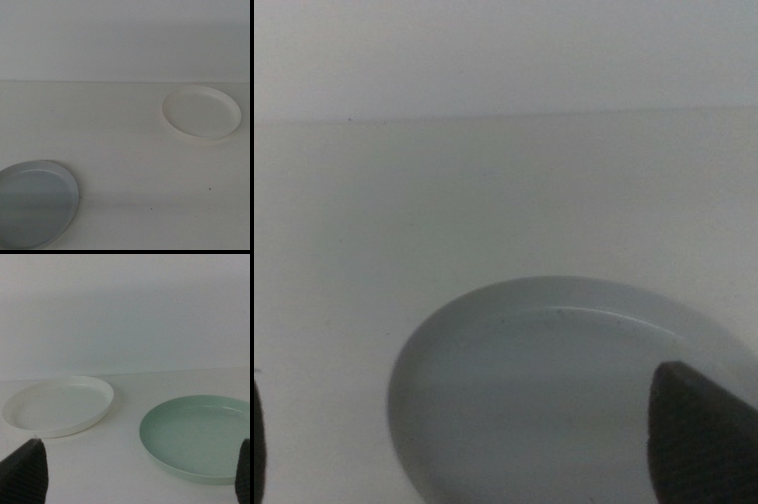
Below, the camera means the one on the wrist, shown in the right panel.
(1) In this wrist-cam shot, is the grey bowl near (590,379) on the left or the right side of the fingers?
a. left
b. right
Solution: b.
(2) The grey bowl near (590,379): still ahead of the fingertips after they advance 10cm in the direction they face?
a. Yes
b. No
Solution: a.
